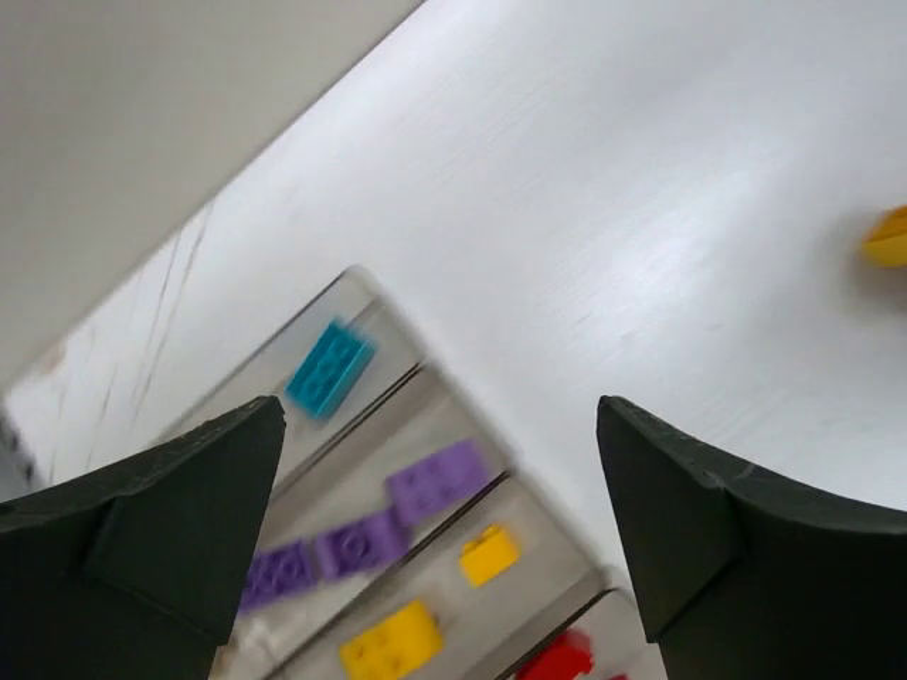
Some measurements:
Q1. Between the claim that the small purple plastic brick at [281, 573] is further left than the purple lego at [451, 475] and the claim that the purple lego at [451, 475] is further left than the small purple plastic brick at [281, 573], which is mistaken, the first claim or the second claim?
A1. the second claim

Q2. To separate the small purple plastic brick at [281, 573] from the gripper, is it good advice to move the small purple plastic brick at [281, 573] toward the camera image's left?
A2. yes

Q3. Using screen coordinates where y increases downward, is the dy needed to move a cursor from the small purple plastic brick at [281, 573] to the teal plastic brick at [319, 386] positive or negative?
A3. negative

